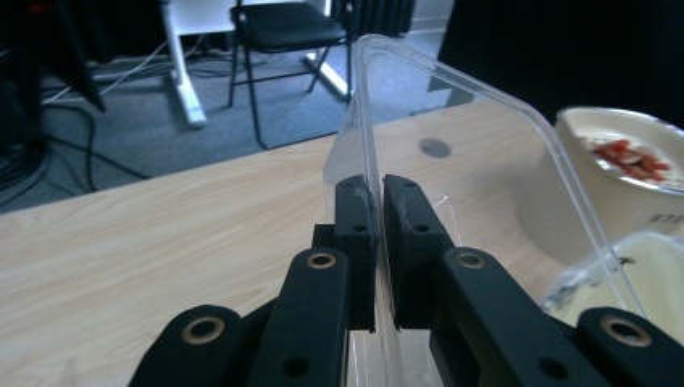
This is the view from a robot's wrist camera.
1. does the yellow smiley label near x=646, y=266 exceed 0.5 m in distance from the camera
no
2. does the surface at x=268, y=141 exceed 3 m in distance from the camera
no
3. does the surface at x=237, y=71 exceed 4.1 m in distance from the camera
no
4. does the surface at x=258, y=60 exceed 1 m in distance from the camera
yes
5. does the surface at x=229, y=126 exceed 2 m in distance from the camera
no
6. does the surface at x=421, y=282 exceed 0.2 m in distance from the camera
no
